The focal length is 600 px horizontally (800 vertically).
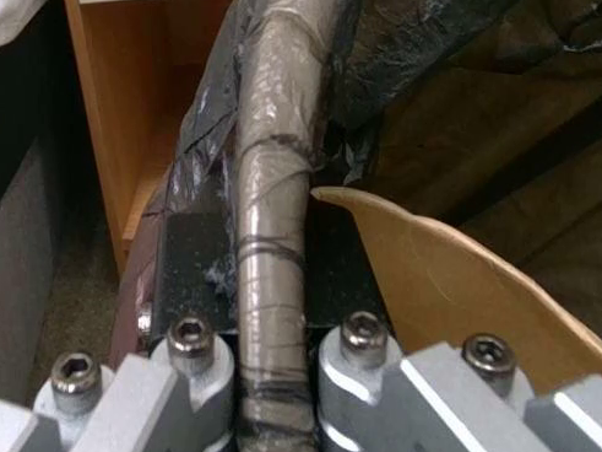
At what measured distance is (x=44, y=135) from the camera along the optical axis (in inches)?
21.74

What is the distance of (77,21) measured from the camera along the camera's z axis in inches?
19.15

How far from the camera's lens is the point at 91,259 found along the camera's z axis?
2.154 feet

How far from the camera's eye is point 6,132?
18.00 inches

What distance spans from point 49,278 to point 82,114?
157 mm

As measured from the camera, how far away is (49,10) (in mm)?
522

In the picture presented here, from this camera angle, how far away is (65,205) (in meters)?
0.64

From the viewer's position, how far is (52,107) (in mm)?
566

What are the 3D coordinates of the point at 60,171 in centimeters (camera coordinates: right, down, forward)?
(-26.2, -4.3, 61.6)

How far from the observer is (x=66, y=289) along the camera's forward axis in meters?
0.63

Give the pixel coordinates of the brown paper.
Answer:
[460, 292]

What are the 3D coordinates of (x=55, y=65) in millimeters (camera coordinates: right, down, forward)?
(-246, -119, 559)
